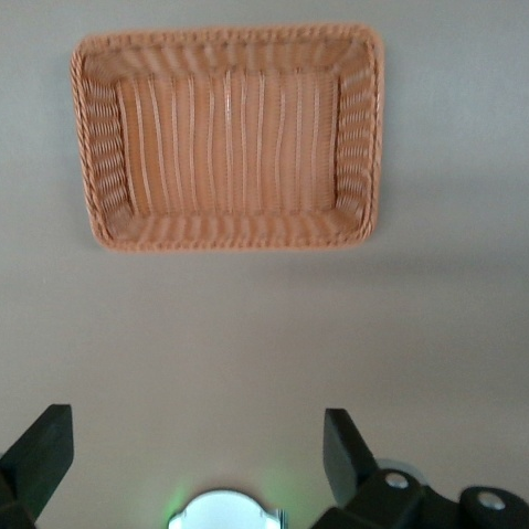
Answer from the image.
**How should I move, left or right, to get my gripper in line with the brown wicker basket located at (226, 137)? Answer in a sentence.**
From the hand's current position, the brown wicker basket located at (226, 137) is to the right.

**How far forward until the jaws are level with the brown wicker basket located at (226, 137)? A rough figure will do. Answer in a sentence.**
The along-axis distance from the fingertips to the brown wicker basket located at (226, 137) works out to 16 inches.

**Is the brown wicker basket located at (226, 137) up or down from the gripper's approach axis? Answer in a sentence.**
For pointing at the brown wicker basket located at (226, 137), the required vertical shift in gripper coordinates is up.

